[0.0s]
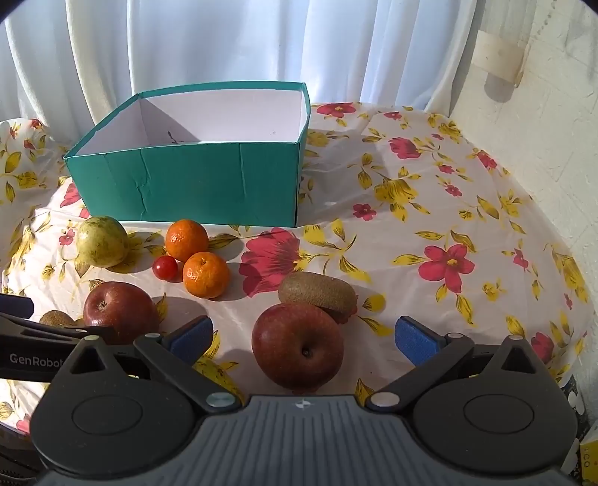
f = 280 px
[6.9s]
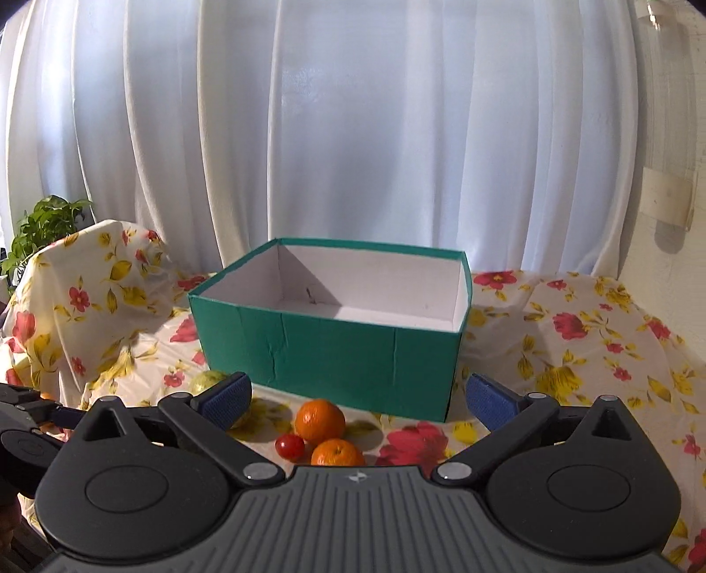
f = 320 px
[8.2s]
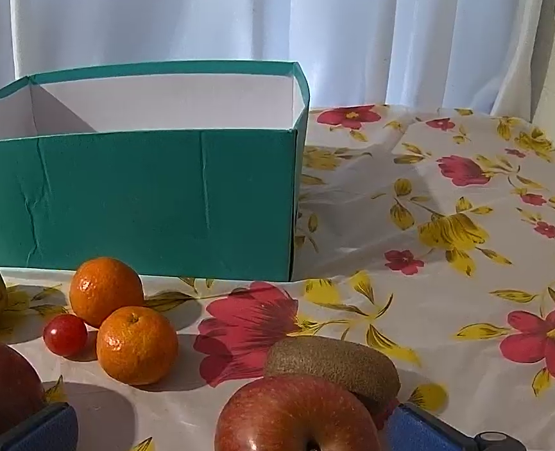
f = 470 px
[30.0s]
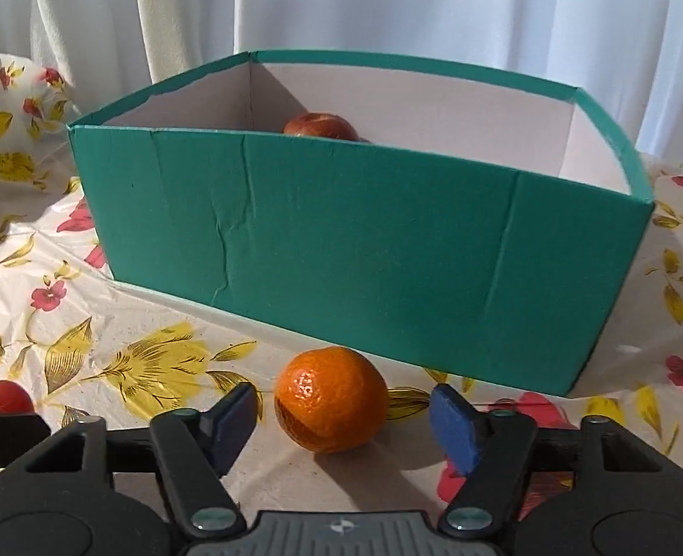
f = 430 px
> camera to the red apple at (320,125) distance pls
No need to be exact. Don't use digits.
Three hundred twenty millimetres
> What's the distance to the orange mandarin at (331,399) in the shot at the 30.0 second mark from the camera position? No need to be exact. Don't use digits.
One hundred fifty-two millimetres
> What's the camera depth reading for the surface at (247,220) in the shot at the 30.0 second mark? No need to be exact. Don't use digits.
One hundred eighty-seven millimetres
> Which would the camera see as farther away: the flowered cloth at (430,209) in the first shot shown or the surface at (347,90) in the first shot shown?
The surface at (347,90) in the first shot shown
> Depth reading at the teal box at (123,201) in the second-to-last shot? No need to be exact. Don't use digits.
Two hundred ninety-one millimetres
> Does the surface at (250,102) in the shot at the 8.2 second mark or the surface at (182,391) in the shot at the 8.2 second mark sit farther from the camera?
The surface at (250,102) in the shot at the 8.2 second mark
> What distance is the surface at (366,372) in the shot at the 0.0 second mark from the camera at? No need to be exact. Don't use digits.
Two hundred eighteen millimetres
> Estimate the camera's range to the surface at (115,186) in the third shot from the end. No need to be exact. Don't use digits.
Six hundred six millimetres
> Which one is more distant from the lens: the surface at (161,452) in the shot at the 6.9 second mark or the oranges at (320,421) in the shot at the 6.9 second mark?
The oranges at (320,421) in the shot at the 6.9 second mark
